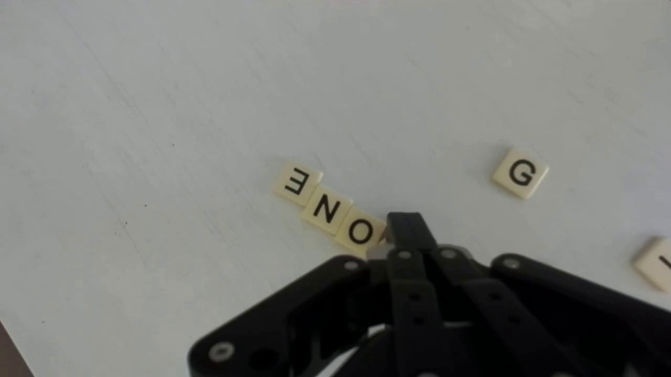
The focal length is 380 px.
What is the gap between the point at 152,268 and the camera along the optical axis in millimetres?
192

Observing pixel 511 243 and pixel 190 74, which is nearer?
pixel 511 243

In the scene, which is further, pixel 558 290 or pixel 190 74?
pixel 190 74

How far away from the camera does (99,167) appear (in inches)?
7.81

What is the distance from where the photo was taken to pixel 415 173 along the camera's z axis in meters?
0.183

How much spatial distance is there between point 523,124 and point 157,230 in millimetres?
185

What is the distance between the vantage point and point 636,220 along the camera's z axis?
17.2 cm

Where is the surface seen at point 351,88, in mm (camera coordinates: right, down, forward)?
(7, -51, 189)

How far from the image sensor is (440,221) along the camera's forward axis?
0.180m

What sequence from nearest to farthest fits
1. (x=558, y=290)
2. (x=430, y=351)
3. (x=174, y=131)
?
1. (x=430, y=351)
2. (x=558, y=290)
3. (x=174, y=131)

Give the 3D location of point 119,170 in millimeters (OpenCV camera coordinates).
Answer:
(-112, -10, 197)

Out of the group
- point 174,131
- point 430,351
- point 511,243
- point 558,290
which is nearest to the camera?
point 430,351

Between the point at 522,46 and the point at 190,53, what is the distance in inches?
6.49

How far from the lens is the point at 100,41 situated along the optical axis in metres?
0.204

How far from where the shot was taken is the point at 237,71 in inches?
7.71

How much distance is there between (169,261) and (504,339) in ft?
0.530

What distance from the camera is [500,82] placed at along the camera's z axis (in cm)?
18.3

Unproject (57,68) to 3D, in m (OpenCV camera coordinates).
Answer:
(-0.149, -0.066, 0.205)

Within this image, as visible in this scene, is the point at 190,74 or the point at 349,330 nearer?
the point at 349,330

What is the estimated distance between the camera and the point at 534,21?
0.184 meters

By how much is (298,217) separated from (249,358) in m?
0.105

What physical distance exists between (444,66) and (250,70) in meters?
0.096

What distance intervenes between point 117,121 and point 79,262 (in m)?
0.074
